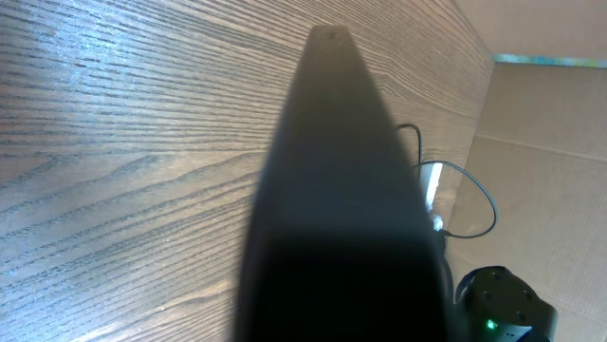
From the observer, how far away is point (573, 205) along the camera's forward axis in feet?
2.54

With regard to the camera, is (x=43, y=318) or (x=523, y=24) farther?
(x=523, y=24)

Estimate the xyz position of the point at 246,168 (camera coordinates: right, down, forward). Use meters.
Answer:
(-0.050, -0.002, 0.265)

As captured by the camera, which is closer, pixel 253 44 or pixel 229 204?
pixel 253 44

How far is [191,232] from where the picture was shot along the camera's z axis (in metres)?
0.24

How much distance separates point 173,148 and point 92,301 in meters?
0.11

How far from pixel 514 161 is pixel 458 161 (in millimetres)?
159

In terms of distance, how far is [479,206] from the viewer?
3.007 ft

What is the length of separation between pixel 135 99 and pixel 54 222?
8.2cm

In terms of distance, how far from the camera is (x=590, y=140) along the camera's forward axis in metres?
0.75

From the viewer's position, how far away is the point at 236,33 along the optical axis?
22.2 cm

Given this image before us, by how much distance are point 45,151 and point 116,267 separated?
0.09 meters

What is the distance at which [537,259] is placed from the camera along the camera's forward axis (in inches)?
32.72

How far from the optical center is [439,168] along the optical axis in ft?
2.08

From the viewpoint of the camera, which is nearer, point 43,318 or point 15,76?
point 15,76

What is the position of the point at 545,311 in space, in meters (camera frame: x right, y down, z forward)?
(0.215, 0.124, 0.272)

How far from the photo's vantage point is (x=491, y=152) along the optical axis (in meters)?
0.89

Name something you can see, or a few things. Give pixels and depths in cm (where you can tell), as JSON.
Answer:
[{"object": "phone", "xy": [331, 190]}, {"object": "green light", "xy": [491, 324], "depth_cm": 26.5}, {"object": "cardboard wall", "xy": [541, 142], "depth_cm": 80.7}]
